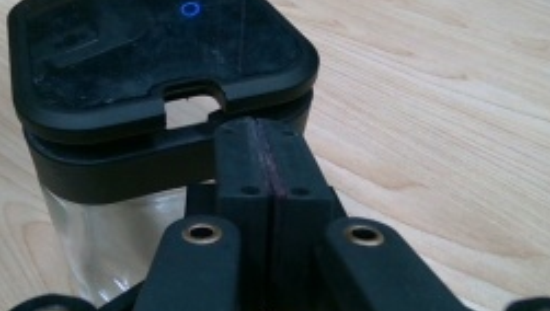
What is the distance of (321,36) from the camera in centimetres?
29.9

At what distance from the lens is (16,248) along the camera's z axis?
0.556 feet

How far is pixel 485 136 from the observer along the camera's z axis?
0.247 meters

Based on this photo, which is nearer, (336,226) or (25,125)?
(336,226)

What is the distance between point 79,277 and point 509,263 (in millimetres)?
158

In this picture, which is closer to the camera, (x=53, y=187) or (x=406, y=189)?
(x=53, y=187)

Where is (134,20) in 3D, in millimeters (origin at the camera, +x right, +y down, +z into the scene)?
(-38, -37, 126)

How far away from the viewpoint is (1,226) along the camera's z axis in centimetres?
17.5

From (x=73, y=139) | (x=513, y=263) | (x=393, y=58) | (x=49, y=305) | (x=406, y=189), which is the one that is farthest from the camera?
(x=393, y=58)

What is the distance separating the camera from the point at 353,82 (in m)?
0.267

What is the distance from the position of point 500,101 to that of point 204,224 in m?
0.237

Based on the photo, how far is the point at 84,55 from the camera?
113mm

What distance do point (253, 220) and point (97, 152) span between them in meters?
0.044

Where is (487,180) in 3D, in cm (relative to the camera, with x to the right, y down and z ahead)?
(9.3, 1.1, 22.5)

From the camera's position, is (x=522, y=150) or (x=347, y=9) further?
(x=347, y=9)

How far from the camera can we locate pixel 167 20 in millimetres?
128

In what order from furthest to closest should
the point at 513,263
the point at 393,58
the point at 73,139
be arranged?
1. the point at 393,58
2. the point at 513,263
3. the point at 73,139

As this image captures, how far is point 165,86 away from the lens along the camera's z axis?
10.5 cm

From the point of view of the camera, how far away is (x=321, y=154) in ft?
0.737

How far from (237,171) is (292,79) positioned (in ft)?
0.102

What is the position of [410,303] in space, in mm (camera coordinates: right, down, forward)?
(16, 18, 61)
